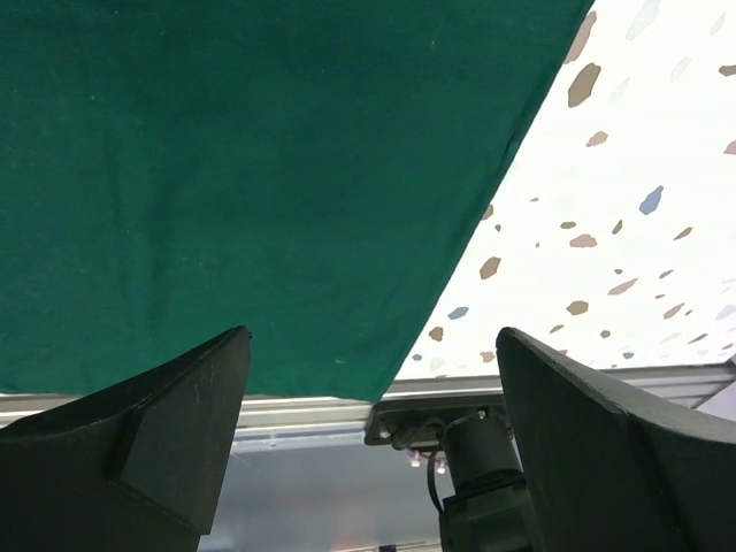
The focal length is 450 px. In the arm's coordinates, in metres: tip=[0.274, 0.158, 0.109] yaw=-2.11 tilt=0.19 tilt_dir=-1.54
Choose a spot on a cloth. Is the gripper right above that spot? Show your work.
Cloth: pixel (280, 167)
Spot straight below the gripper: (341, 179)
Error right in the image ≈ -0.028 m
Error up in the image ≈ 0.010 m
Image right, in the arm's axes = (cos(yaw), sin(yaw)) = (cos(-2.11), sin(-2.11)) = (-0.513, -0.858)
Image up, in the arm's axes = (-sin(yaw), cos(yaw)) = (0.858, -0.513)
Move = error right × image right + error up × image up = -0.028 × (-0.513, -0.858) + 0.010 × (0.858, -0.513) = (0.023, 0.019) m
Target = tip + move = (0.274, 0.158) + (0.023, 0.019) = (0.297, 0.177) m
Distance to move = √(0.023² + 0.019²) = 0.030 m
Lined up (within 0.02 m)? 0.030 ≥ 0.02, so no
